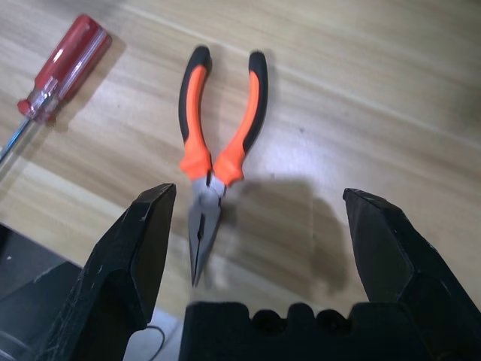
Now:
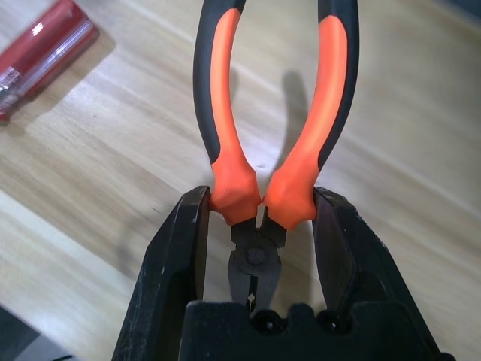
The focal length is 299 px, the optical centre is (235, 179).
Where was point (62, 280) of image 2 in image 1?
hidden
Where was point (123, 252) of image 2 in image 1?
hidden
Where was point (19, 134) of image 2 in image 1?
[64, 130]
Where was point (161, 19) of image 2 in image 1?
[158, 17]
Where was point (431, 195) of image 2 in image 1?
[406, 125]
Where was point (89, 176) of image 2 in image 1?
[121, 154]
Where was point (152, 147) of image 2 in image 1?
[167, 123]
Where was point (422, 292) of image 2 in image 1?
[408, 209]
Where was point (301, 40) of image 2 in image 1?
[276, 13]
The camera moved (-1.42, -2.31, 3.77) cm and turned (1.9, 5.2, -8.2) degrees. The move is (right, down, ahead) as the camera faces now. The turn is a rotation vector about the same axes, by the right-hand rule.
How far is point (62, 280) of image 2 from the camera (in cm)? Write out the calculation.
Same point in image 1: hidden, so can't triangulate
Depth by eye ≈ 17.3 cm
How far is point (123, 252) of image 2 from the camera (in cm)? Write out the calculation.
Same point in image 1: hidden, so can't triangulate
Depth by eye ≈ 17.4 cm
